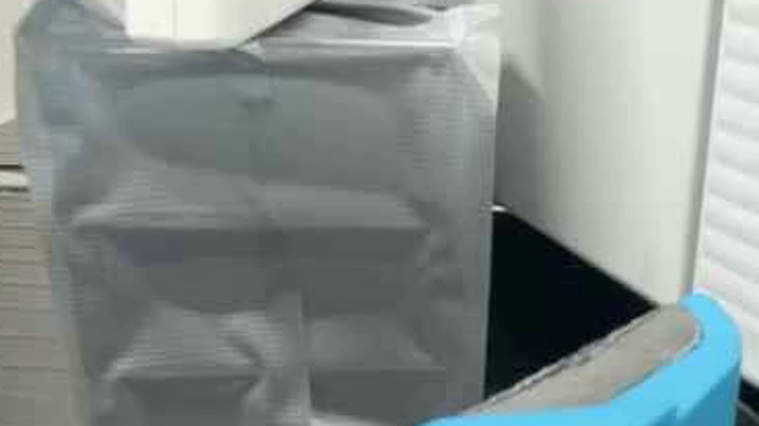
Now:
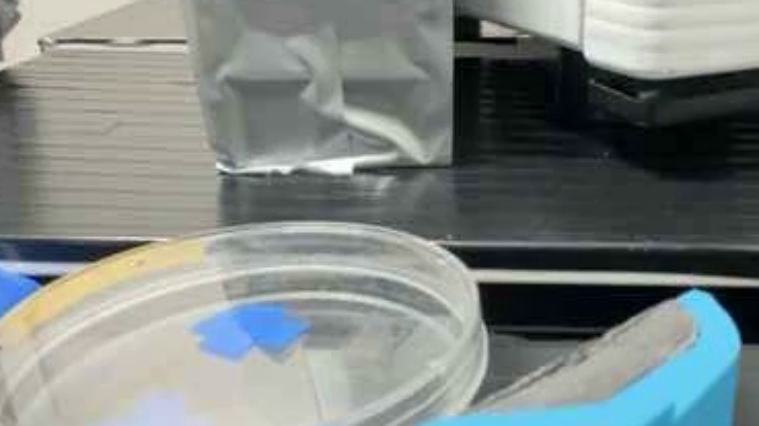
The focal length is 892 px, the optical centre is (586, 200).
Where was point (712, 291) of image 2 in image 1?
out of view
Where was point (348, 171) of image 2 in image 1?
out of view
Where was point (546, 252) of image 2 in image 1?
out of view
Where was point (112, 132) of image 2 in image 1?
out of view
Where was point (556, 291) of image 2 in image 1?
out of view
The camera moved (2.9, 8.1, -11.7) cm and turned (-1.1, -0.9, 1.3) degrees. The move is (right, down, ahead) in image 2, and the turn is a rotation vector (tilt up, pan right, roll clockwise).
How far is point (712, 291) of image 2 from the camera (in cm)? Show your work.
Same point in image 1: out of view, so can't triangulate
Depth by eye: about 27.8 cm
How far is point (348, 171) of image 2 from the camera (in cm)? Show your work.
Same point in image 1: out of view, so can't triangulate
Depth by eye: about 33.3 cm
